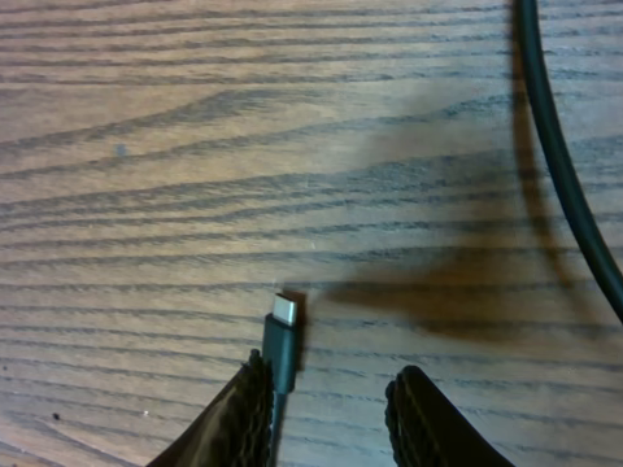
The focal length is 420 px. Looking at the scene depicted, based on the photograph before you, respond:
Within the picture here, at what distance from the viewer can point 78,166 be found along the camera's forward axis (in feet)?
0.478

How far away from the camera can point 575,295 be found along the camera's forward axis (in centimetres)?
10.1

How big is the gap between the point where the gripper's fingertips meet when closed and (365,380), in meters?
0.030

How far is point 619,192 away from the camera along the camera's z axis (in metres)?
0.095

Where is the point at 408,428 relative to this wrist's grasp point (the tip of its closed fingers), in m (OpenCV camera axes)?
(0.013, 0.005, -0.011)

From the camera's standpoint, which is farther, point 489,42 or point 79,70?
point 79,70

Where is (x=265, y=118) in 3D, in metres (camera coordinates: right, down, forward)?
(-0.013, -0.033, 0.122)

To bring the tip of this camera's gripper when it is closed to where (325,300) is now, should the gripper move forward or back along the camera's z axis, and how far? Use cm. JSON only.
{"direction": "forward", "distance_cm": 2.8}

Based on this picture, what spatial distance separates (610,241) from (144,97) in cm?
13.8

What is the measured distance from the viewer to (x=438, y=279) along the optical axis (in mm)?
112

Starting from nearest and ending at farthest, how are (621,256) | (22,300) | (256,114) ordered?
1. (621,256)
2. (256,114)
3. (22,300)

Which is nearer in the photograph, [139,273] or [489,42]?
[489,42]

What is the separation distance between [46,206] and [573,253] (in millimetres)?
166

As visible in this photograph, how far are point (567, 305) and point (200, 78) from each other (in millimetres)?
120

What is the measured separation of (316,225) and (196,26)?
0.225 feet

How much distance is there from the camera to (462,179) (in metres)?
0.107

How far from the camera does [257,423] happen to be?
3.08 inches

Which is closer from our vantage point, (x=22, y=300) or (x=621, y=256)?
(x=621, y=256)

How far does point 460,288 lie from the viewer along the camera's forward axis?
11.0 centimetres

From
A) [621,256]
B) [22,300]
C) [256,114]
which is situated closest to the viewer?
[621,256]

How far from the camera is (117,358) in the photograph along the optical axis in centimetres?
15.0

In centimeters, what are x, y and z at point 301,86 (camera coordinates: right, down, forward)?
(-0.2, -4.1, 11.8)

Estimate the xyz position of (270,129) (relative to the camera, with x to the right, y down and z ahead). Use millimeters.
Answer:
(-11, -30, 122)

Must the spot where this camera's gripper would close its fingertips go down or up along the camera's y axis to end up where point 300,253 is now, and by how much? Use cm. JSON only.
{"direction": "up", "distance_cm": 2.9}

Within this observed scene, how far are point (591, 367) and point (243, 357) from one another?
0.098m

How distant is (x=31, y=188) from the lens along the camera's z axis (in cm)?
15.4

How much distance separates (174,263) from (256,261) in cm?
2.9
